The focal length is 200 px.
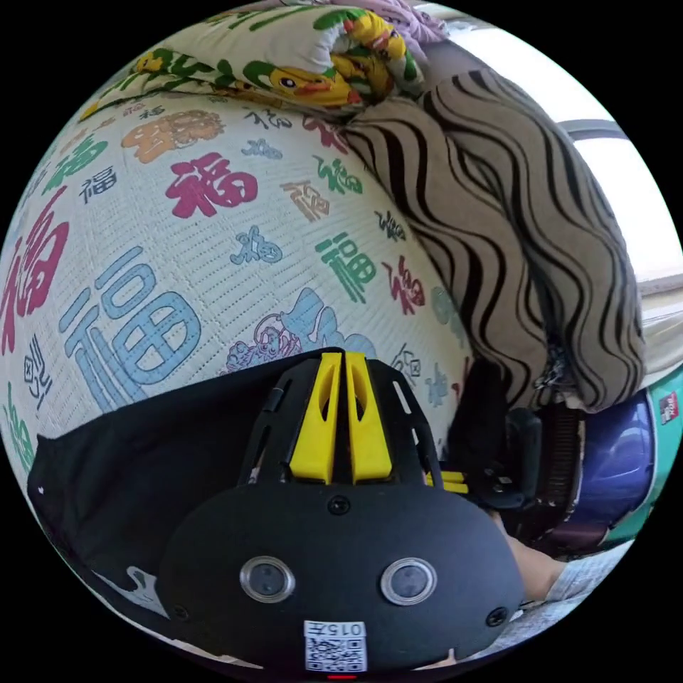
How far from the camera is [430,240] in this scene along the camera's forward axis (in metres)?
0.47

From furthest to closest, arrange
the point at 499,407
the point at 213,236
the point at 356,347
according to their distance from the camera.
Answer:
the point at 499,407 → the point at 356,347 → the point at 213,236

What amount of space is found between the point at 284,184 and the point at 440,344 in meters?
0.47

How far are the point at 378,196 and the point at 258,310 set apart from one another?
456 mm

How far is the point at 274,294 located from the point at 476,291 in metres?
0.53

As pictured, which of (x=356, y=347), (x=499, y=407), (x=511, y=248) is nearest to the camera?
(x=356, y=347)

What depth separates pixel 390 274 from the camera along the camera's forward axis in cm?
38.8

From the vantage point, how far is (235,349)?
19.7cm

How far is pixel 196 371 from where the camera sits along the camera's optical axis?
168 mm

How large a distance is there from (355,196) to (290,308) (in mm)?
333

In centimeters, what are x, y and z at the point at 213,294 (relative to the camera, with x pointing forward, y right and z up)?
(18.9, -14.7, 6.0)

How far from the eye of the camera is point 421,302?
438mm

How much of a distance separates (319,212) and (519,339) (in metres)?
0.64

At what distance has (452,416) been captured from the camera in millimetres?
441

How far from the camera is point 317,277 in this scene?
27.9 centimetres

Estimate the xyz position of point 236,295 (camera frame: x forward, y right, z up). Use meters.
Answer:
(0.206, -0.126, 0.062)

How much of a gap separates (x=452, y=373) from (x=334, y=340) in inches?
14.11

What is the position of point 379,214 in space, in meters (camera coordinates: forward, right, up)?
(0.413, 0.082, 0.324)

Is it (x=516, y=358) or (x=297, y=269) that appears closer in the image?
(x=297, y=269)

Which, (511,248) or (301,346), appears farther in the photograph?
(511,248)

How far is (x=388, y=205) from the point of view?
447mm

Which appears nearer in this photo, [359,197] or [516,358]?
[359,197]

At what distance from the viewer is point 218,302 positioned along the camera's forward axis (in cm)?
19.2
